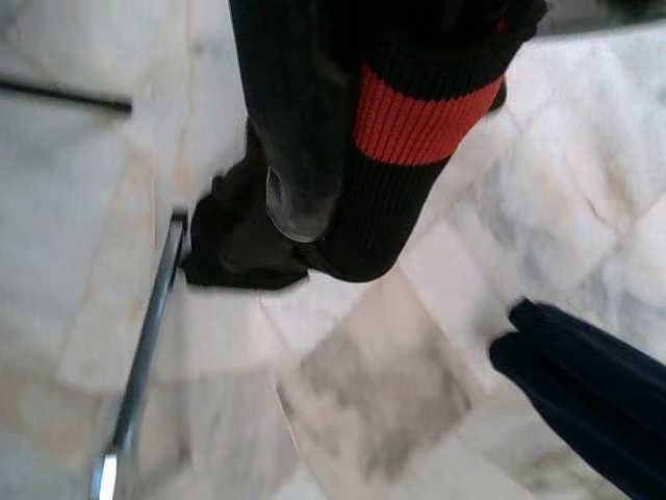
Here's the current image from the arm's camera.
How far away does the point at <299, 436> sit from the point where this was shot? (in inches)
28.0 in
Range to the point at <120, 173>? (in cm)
60.1 cm
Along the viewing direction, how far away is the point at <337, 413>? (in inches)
28.1 in
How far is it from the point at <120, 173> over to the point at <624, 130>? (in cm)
80.6 cm
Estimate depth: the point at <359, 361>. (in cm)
70.0 cm
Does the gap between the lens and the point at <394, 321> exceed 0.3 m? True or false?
true
